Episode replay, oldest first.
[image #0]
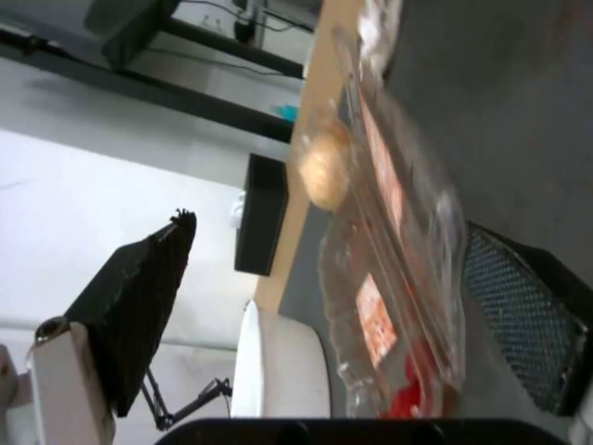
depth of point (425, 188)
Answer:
222 millimetres.
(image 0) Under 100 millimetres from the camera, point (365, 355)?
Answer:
No.
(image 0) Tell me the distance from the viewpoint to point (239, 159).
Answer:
925 millimetres.
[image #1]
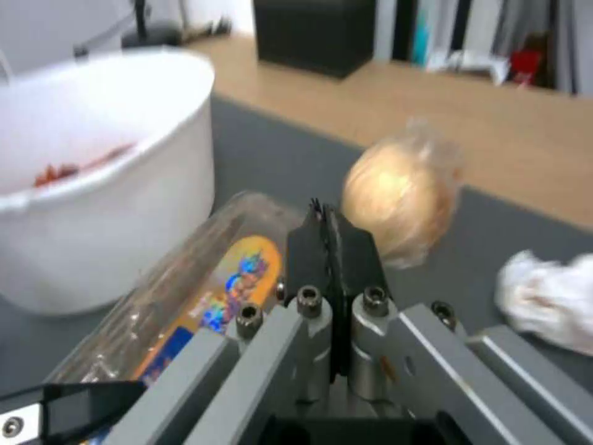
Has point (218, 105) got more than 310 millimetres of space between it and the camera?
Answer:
Yes.
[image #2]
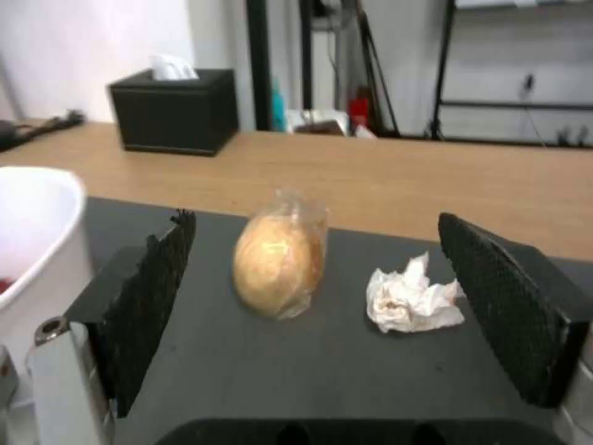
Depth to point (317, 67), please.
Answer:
1596 millimetres.
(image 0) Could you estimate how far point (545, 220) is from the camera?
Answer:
147 millimetres.
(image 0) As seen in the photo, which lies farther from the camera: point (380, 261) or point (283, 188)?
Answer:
Point (283, 188).
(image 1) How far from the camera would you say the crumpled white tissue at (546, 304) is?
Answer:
181 millimetres.
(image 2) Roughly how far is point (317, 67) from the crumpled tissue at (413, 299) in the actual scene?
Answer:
1501 millimetres.
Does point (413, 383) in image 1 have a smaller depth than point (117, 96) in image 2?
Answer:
Yes.
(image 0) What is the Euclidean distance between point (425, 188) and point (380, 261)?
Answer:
69 millimetres.
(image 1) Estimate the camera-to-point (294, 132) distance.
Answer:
397 millimetres.
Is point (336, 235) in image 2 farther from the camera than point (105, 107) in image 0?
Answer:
No.
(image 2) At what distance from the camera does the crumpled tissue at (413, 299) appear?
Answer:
244 millimetres.
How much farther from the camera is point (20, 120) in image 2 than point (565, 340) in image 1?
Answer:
613 millimetres.
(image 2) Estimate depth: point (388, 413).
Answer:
209 millimetres.
